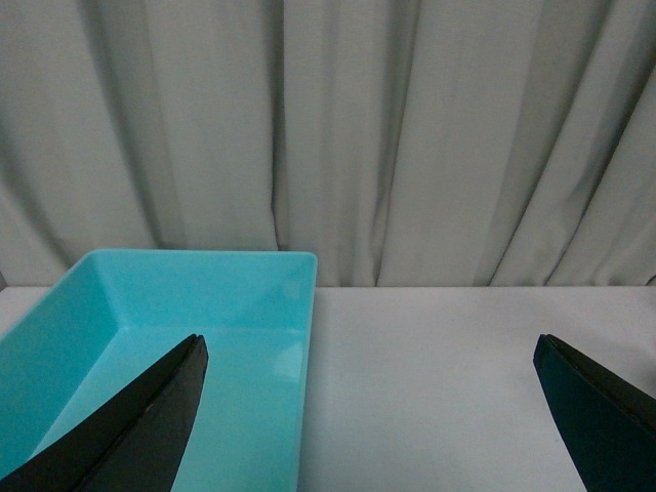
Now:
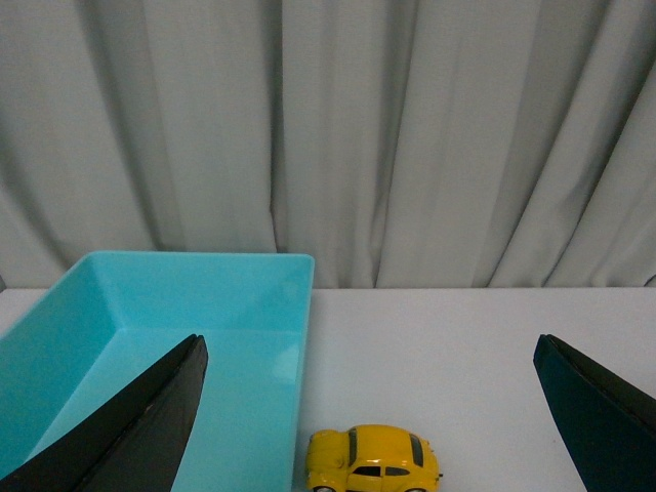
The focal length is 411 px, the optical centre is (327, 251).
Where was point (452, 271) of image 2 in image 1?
[454, 269]
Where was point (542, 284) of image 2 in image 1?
[544, 283]
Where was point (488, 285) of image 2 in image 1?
[489, 284]
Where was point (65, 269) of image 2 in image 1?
[66, 267]
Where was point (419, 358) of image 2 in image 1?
[421, 357]
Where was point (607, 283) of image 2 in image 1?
[609, 282]
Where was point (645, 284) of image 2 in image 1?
[646, 283]
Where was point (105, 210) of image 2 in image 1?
[106, 208]
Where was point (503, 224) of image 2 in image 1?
[505, 223]
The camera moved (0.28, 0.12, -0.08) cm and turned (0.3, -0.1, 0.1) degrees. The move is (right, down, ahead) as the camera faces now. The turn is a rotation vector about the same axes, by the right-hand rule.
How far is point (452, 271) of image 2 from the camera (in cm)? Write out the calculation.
In image 1: (454, 269)
Lens distortion: small
With the camera's turn undone = (454, 269) rotated by (-0.3, 0.1, -0.1) degrees = (455, 271)
Shift in x = 455 − 452 = 3 px, too small to triangulate
Depth ≈ 52.4 cm
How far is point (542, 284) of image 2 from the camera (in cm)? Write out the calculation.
In image 1: (544, 283)
Lens distortion: small
With the camera's turn undone = (544, 283) rotated by (-0.3, 0.1, -0.1) degrees = (545, 285)
Shift in x = 545 − 542 = 3 px, too small to triangulate
Depth ≈ 54.5 cm
